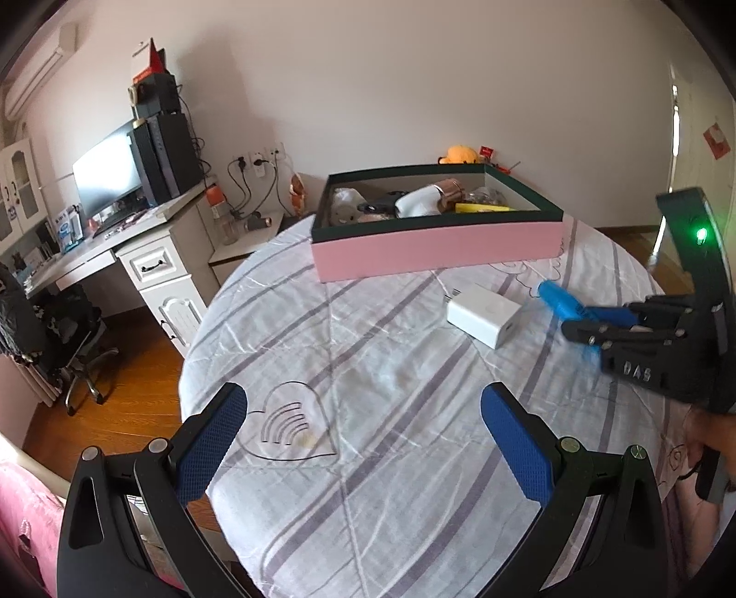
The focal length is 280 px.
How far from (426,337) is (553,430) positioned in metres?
0.118

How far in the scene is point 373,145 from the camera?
120.4 cm

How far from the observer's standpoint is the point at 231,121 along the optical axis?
1027 millimetres

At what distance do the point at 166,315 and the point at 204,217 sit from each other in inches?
17.53

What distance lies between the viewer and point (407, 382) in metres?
0.184

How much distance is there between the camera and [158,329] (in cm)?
144.2

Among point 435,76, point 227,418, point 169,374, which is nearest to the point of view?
point 227,418

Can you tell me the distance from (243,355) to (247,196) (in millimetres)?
1283

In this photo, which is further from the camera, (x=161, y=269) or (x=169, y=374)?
(x=169, y=374)

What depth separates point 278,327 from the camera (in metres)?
0.242

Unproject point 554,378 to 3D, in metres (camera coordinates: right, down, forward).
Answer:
(0.136, 0.053, 0.162)

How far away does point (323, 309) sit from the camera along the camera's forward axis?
0.256 meters

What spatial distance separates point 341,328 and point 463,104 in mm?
1429

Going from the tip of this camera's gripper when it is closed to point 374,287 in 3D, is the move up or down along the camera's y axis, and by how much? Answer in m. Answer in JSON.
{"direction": "up", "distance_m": 0.050}

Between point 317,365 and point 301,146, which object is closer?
point 317,365

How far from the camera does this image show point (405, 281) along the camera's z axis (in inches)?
10.85

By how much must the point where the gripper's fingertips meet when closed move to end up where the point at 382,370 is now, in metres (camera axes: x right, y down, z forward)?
(0.015, 0.012, 0.065)

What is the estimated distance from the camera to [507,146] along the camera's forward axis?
1233 millimetres

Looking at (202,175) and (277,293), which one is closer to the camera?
(277,293)

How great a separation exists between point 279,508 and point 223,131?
4.746 feet

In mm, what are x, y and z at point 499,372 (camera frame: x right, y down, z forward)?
(96, 49, 177)

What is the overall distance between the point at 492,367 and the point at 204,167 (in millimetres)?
1482

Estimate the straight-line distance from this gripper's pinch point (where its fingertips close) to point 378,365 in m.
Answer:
0.070

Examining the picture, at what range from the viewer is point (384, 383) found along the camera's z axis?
0.186 metres

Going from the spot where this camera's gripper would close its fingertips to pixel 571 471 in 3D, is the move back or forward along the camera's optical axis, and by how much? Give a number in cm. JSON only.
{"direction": "back", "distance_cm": 8.1}

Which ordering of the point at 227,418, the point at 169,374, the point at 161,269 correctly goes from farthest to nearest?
1. the point at 169,374
2. the point at 161,269
3. the point at 227,418

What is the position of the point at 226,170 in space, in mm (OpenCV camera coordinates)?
(-662, -648, 1163)
